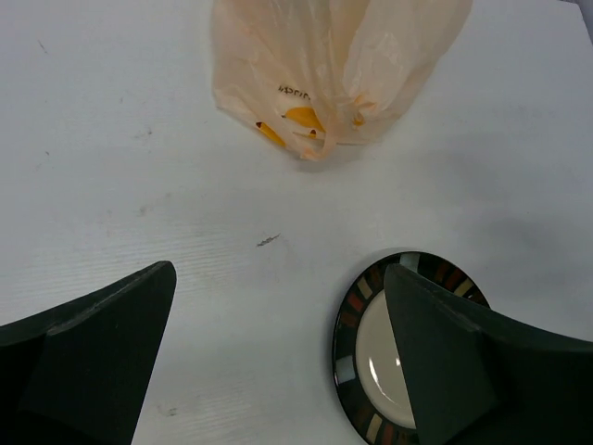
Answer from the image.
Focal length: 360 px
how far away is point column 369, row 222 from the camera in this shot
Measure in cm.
43.5 cm.
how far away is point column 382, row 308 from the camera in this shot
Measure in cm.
40.3 cm.
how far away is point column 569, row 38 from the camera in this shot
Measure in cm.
67.2 cm.
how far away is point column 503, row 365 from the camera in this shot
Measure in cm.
6.8 cm.
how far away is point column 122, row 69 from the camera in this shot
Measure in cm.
39.1 cm.
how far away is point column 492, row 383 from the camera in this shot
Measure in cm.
7.1 cm.
